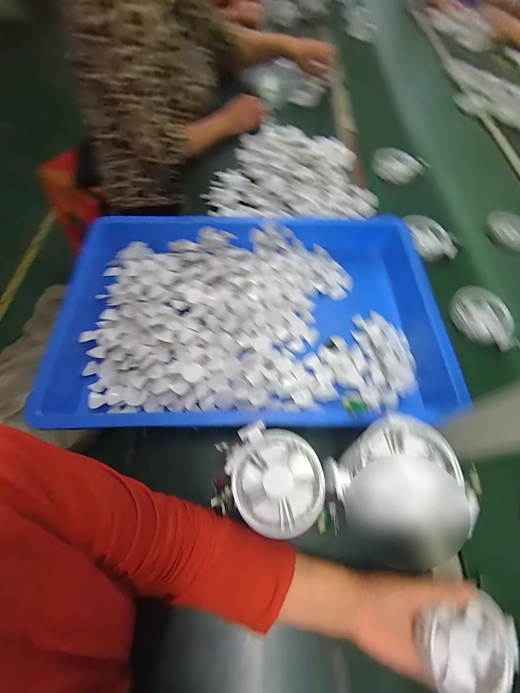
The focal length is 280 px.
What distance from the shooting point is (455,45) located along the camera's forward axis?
1213 mm

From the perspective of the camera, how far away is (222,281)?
0.530 m

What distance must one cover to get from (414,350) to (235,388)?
1.039ft

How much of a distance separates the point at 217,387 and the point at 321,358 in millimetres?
174

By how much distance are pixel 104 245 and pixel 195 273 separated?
0.201 metres

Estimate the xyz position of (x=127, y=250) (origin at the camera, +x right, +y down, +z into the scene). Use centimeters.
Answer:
(-26.1, -18.9, 55.9)

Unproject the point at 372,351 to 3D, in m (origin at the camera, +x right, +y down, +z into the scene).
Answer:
(0.187, 0.008, 0.472)

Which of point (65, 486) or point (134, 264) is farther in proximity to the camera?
point (134, 264)

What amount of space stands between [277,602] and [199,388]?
0.874 feet

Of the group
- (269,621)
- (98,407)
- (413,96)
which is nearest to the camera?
(269,621)

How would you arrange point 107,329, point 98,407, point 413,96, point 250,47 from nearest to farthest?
point 98,407 < point 107,329 < point 250,47 < point 413,96

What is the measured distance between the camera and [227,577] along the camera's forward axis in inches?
12.18

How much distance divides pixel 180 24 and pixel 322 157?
48.3cm

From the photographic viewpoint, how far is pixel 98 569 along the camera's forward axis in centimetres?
20.8

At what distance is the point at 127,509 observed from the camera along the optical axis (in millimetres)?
247

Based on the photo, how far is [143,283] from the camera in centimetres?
50.2

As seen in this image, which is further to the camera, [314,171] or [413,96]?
[413,96]

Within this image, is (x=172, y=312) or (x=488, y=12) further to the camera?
(x=488, y=12)

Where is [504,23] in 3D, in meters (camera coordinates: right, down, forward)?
(0.946, -1.251, 1.099)

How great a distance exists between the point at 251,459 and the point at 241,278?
334 mm

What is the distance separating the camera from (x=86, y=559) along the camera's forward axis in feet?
0.635

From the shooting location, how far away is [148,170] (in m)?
0.760

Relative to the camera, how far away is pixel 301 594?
316 mm
